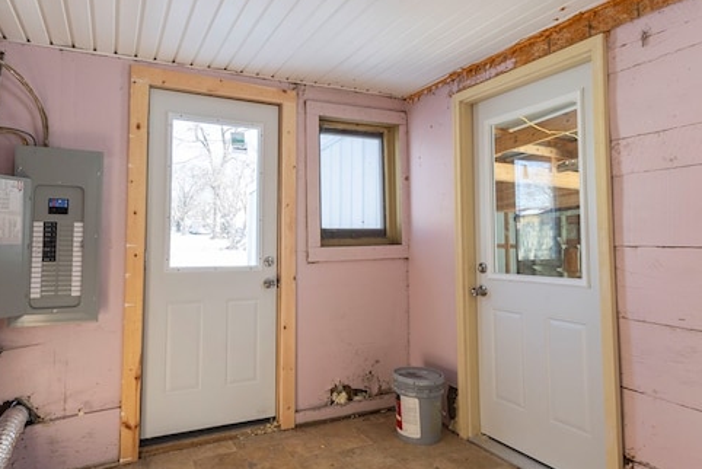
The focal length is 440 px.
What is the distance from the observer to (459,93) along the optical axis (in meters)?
2.87

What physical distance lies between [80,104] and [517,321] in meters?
2.74

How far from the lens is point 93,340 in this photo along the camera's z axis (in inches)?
92.9

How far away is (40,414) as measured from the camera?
2.24 metres

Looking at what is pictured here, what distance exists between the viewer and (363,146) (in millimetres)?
3317

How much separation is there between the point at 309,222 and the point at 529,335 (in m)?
1.49

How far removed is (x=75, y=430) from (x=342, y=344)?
5.45 feet

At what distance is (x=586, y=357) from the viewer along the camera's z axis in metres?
2.29

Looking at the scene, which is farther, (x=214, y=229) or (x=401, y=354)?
(x=401, y=354)

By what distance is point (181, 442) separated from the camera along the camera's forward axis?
2.61 meters

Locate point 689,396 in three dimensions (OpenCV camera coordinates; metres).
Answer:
(1.29, 0.62, 1.84)

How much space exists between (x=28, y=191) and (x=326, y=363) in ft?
6.71

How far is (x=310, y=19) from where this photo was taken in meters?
2.11

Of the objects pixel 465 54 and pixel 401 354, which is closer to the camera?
pixel 465 54

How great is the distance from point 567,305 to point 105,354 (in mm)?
2476

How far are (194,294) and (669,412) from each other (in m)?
2.38

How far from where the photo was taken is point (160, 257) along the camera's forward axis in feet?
8.46

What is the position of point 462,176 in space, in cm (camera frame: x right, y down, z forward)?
(70, -37, 287)

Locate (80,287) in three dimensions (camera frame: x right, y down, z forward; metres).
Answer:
(-1.41, 0.28, 2.22)

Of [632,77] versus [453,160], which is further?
[453,160]

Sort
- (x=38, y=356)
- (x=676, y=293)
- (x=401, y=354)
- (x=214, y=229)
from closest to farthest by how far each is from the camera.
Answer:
(x=676, y=293), (x=38, y=356), (x=214, y=229), (x=401, y=354)

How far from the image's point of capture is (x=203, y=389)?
2688 millimetres

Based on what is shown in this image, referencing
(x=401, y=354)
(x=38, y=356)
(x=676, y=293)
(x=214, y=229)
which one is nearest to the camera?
(x=676, y=293)
